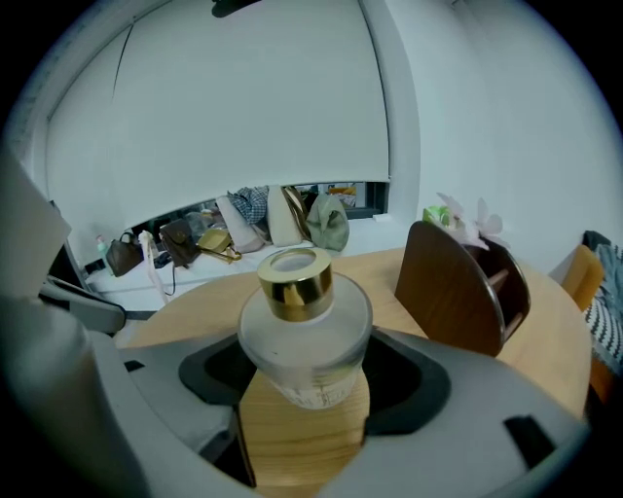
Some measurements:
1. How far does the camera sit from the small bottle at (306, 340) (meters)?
0.055 meters
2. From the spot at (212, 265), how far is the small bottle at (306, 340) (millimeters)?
673 millimeters
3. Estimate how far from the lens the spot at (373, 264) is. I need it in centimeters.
29.7 centimeters
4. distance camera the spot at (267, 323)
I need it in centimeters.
6.2 centimeters
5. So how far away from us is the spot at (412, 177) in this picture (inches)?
23.9 inches
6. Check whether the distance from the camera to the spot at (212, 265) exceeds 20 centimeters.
Yes
